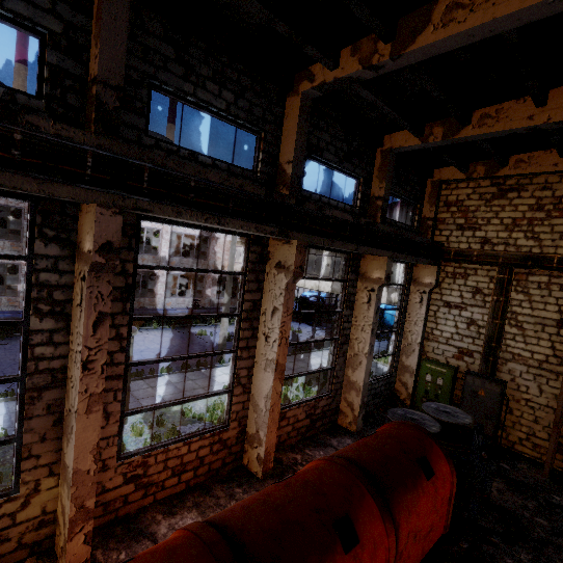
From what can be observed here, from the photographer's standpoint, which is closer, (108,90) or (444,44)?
(108,90)

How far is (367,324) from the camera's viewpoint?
11770 mm

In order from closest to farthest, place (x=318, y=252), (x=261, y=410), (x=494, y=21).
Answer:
(x=494, y=21), (x=261, y=410), (x=318, y=252)

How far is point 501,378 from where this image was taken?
42.3 feet

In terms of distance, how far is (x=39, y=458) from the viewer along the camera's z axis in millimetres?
5783

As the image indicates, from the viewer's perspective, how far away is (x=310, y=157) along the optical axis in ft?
31.6

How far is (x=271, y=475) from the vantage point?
8973mm

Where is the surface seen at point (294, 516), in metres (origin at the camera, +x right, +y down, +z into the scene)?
(0.19, 3.57, 5.00)

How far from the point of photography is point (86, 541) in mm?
5765

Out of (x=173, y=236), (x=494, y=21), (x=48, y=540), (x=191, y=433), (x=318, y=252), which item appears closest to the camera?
(x=494, y=21)

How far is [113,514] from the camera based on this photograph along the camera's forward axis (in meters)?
6.87

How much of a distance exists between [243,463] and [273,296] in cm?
485

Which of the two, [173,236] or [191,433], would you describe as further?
[173,236]

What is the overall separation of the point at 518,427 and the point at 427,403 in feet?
11.8

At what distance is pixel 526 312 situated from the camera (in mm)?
12459

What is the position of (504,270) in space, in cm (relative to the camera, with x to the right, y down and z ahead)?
(847, -40, 1293)

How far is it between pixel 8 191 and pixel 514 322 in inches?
603

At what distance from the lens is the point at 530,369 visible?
40.3 feet

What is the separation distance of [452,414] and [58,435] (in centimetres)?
1146

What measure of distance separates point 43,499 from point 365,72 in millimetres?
10487

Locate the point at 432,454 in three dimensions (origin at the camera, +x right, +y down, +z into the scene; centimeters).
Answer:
(348, 400, 773)

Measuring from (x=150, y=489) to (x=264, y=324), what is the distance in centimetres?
461

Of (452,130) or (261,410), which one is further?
(452,130)
